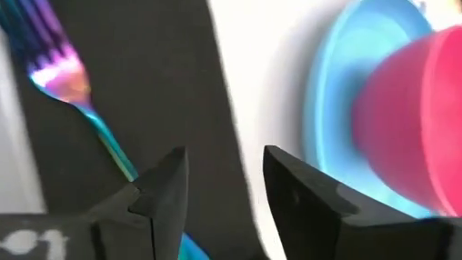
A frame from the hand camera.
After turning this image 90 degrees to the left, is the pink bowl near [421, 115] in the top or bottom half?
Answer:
top
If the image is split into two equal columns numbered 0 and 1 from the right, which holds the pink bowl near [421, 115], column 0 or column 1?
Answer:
column 0
